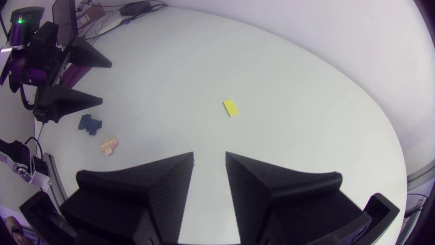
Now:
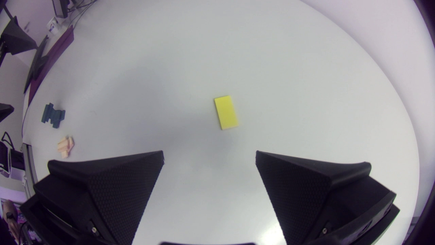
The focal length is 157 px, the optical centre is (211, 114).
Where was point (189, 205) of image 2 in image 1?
[219, 162]
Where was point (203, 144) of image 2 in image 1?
[221, 126]
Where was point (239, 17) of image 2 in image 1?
[229, 53]
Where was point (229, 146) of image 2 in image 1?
[236, 125]
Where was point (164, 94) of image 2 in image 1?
[192, 102]
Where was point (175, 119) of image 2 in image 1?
[202, 115]
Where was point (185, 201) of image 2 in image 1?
[216, 160]
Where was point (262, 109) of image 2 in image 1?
[250, 104]
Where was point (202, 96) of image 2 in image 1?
[216, 101]
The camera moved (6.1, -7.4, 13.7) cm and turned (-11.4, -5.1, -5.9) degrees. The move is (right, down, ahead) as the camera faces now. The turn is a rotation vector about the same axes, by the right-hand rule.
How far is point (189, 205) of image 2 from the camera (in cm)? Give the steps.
Match in image 1: (219, 162)
Lens distortion: too large to triangulate
Depth by eye ≈ 16.4 cm
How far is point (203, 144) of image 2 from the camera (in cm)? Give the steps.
Match in image 1: (221, 126)
Lens distortion: small
Corrected for the turn = (221, 126) rotated by (11.4, 5.1, 5.9) degrees = (236, 96)
Parallax in y = 96 − 144 = -48 px
Pixels from centre = 96 − 114 = -18 px
Depth = (focal length × move down − pixels from centre × move ahead) / parallax = (157 × (-7.4) − (-18) × 13.7) / (-48) = (-1161.8 − (-246.6)) / (-48) = -915.2 / (-48) = 19.1 cm
